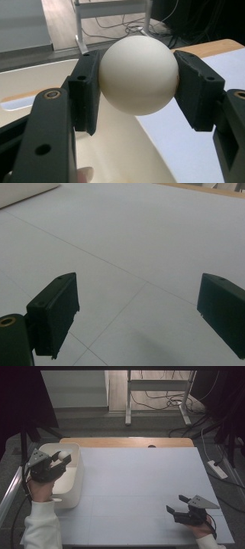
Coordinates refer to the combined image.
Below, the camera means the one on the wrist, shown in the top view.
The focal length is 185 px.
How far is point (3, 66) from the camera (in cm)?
164.0
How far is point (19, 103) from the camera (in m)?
0.38
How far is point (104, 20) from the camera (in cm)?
264.3
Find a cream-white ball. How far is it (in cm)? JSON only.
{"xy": [138, 74], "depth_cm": 9.5}
